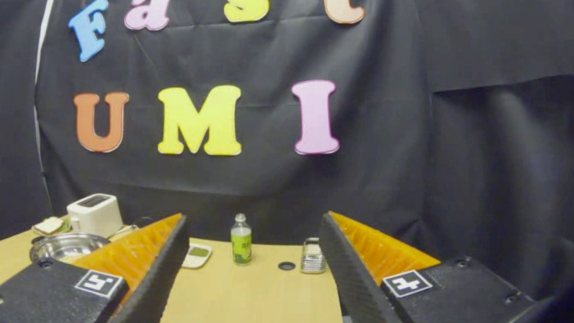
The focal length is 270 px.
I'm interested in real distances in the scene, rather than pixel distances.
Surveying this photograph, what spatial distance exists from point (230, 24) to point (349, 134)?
70.8 cm

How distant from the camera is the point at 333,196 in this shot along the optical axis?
1005 mm

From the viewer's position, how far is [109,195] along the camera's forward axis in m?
0.983

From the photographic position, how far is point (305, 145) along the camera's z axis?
0.976 meters

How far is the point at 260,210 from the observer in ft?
3.344

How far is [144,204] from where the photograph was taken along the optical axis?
100.8 cm

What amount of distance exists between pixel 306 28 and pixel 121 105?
86.5 centimetres

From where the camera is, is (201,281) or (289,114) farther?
(289,114)

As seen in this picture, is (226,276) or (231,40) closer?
(226,276)

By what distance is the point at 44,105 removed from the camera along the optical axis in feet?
2.748

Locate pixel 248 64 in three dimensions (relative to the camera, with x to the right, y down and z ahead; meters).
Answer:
(-0.146, -0.435, 0.957)

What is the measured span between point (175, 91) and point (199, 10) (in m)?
0.435

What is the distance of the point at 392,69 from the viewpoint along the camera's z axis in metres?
0.923

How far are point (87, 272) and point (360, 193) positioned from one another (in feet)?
3.284

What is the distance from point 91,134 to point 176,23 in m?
0.695

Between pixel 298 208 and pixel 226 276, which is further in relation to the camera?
pixel 298 208

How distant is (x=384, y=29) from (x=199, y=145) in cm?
93.9

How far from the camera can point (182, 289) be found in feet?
2.025

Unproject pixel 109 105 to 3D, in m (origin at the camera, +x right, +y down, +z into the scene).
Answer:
(-0.756, -0.248, 0.907)

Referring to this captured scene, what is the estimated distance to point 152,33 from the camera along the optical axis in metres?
0.926

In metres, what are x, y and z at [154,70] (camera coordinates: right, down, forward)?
(-0.575, -0.437, 0.967)
